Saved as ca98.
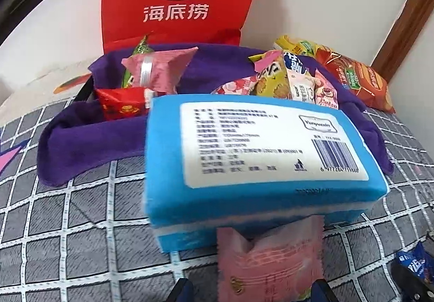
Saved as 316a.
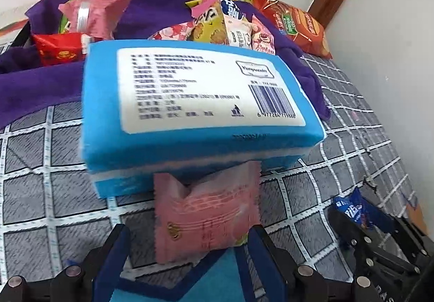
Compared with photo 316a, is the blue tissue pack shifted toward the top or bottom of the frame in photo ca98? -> bottom
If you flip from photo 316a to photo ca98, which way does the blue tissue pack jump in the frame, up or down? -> down
